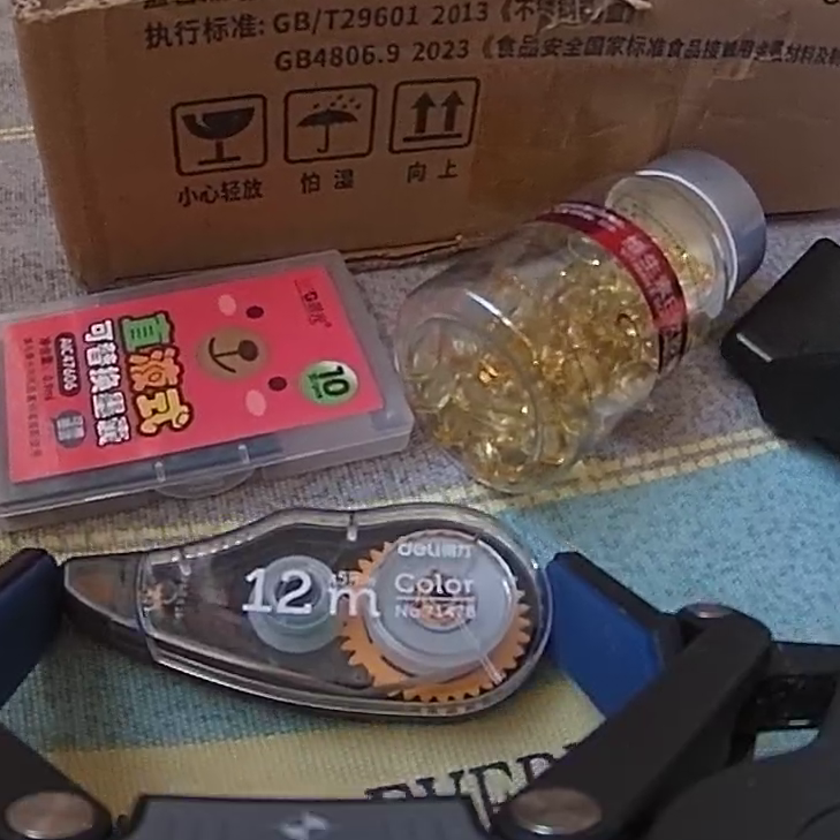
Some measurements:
What horizontal direction, left or right, takes the red refill case at <194, 393> to the open cardboard box at <476, 128> in this picture?
Answer:
Right
Is the capsule bottle narrower than 0.03 metres or not?
Answer:
No
Which direction in the image, down or up, should the open cardboard box at <476, 128> be moved toward the red refill case at <194, 393>?
Answer:
Down
Getting the capsule bottle to the red refill case at <194, 393> means moving it which way on screen, right or left?
Answer:
Left
Hey, in this wrist-cam shot, is the open cardboard box at <476, 128> down or up from the capsule bottle?
Answer:
Up
